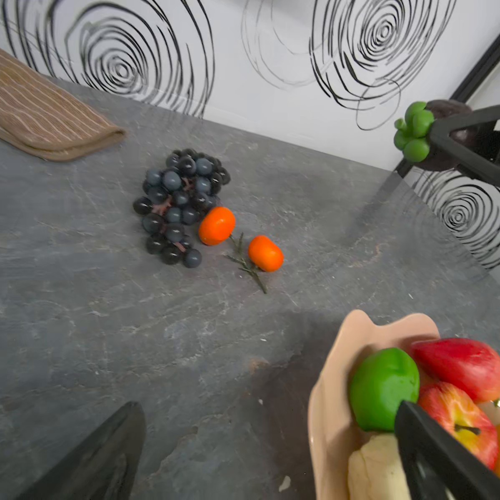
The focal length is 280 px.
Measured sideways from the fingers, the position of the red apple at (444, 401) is 14.0 cm right.
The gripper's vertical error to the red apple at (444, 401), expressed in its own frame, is 10.9 cm down.
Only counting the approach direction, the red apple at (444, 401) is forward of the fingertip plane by 8.6 cm.
